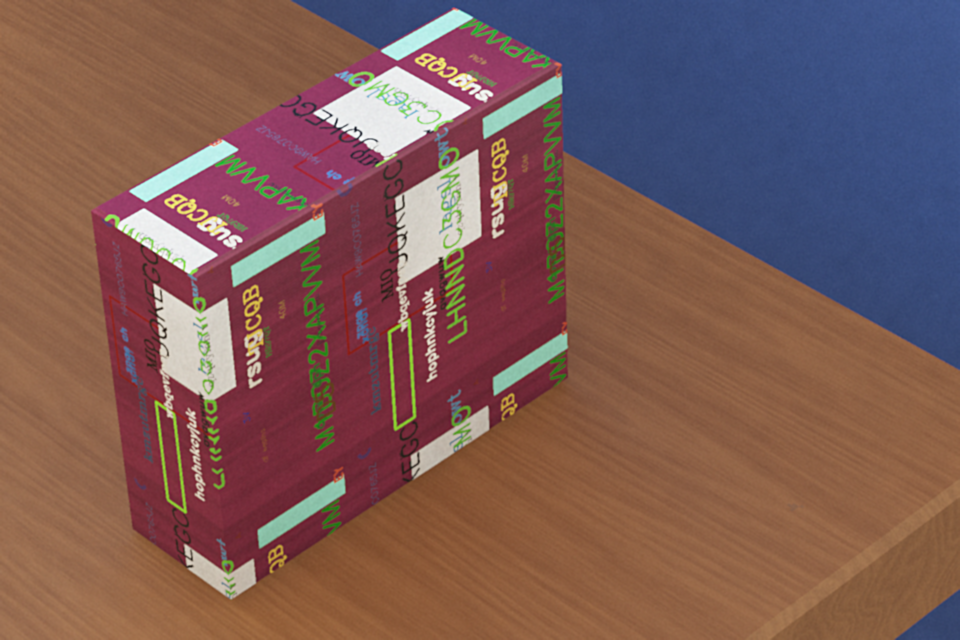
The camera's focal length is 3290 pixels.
<question>Ranking the surface at (566, 118) and the surface at (261, 248) by distance from the camera, which comes out farther?</question>
<answer>surface at (566, 118)</answer>
<question>Which is closer to where the photo was taken from, the surface at (223, 291) or the surface at (215, 34)?</question>
<answer>surface at (223, 291)</answer>
<question>Please tell me the depth of the box located at (336, 296) as seen from the camera. Use inches. No need to be exact. Number only.</question>
<answer>23</answer>
